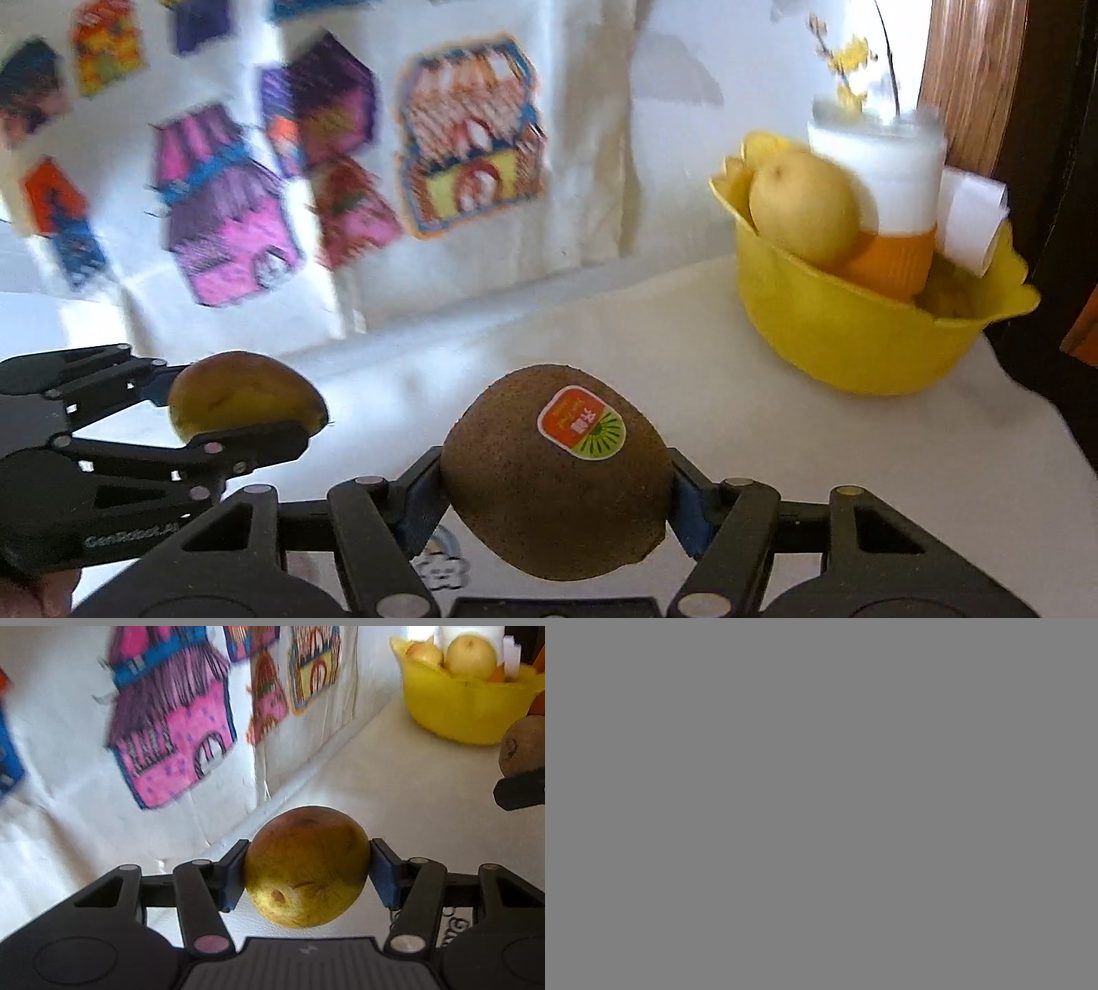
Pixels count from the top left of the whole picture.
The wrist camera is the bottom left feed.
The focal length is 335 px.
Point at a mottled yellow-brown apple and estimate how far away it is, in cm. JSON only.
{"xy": [306, 865], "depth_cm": 11.2}
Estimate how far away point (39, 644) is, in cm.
8.6
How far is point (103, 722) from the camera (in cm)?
12.4
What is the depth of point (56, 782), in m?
0.11
